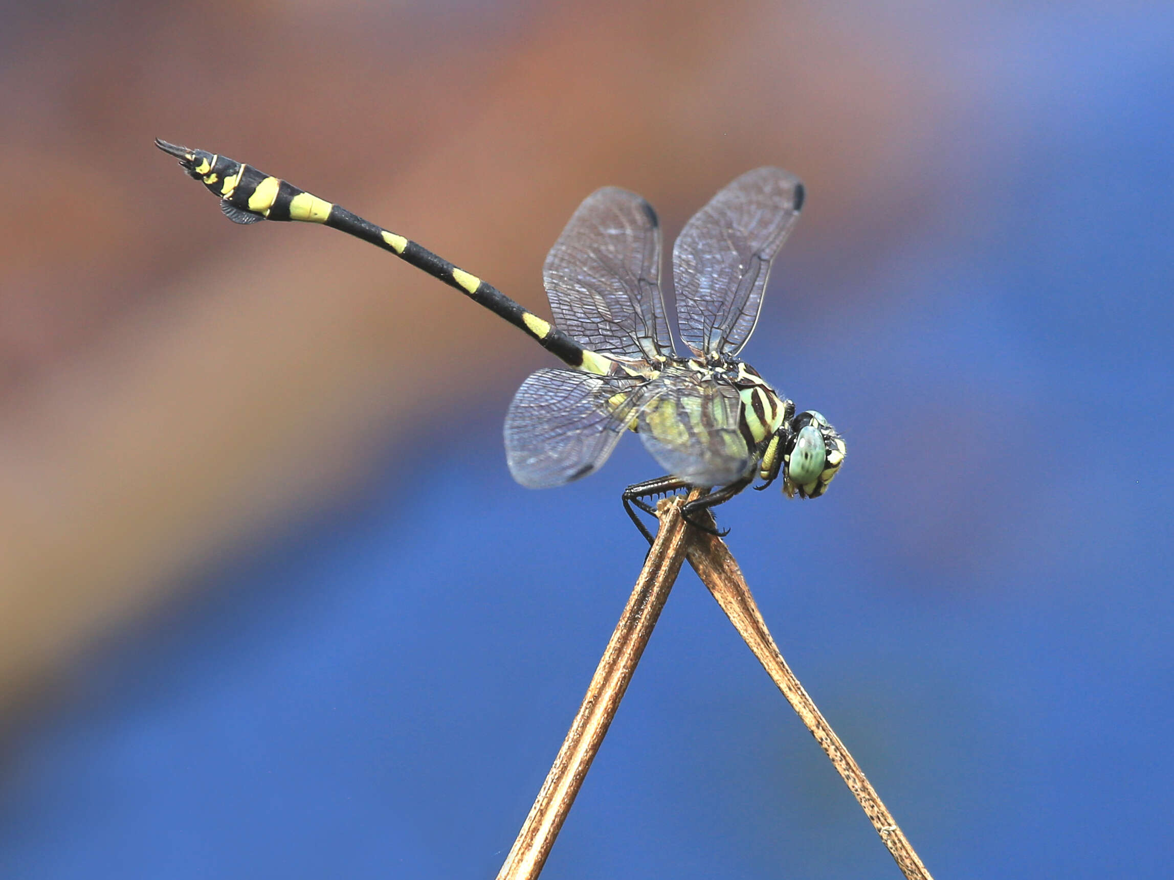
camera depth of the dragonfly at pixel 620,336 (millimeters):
124
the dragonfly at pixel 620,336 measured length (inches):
2.6
